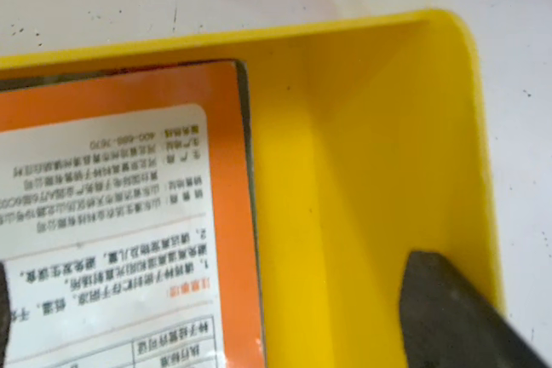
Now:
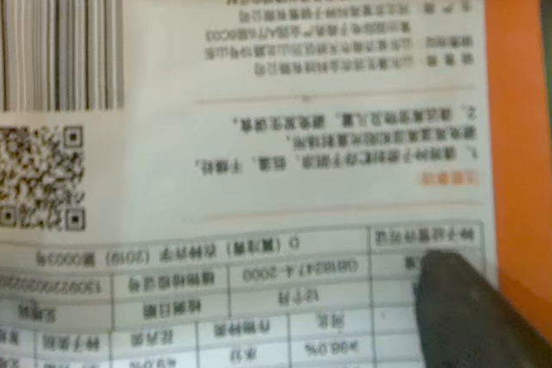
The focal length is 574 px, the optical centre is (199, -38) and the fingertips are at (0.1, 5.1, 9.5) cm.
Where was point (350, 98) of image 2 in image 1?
[114, 239]
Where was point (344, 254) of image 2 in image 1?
out of view
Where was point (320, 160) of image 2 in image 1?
[93, 295]
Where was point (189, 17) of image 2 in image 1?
out of view
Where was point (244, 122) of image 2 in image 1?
[29, 274]
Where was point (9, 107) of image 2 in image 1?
out of view
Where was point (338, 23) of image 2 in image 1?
[103, 180]
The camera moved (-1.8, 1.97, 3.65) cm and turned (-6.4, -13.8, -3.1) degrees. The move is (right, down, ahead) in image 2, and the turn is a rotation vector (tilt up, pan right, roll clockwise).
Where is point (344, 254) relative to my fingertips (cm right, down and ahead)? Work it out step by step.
Match in image 1: out of view, so can't triangulate
Depth ≈ 9.4 cm
Right of the camera ≈ 2.4 cm
Down from the camera ≈ 4.5 cm
From the fingertips = (right, down, depth) - fingertips = (2.4, 4.5, 9.4) - (0.1, 5.1, 9.5) = (2.3, -0.6, -0.1) cm
Would the fingertips close on that exact spot? maybe
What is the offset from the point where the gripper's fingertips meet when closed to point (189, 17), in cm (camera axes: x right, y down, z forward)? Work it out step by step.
Match in image 1: out of view, so can't triangulate
Depth ≈ 9.5 cm
Right of the camera = (x - centre x) * depth / focal length = (189 - 199) * 9.5 / 574 = -0.2 cm
Down from the camera = (y - centre y) * depth / focal length = (17 - (-38)) * 9.5 / 574 = 0.9 cm
From the fingertips = (right, down, depth) - fingertips = (-0.2, 0.9, 9.5) - (0.1, 5.1, 9.5) = (-0.3, -4.2, 0.0) cm
Would the fingertips close on that exact spot? no
